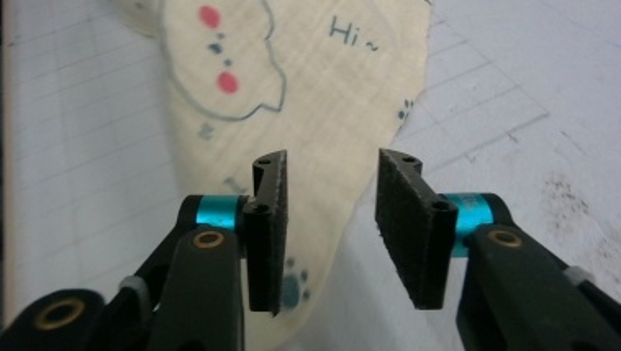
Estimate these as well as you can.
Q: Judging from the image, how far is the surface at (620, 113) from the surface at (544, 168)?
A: 50 mm
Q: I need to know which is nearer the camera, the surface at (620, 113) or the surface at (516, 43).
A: the surface at (620, 113)
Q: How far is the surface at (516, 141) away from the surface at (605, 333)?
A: 128 mm
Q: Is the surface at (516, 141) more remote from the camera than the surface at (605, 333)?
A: yes
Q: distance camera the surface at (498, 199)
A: 82 mm
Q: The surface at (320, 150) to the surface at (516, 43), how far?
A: 126 mm
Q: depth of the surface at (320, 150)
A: 162 mm
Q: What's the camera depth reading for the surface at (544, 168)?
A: 154 mm
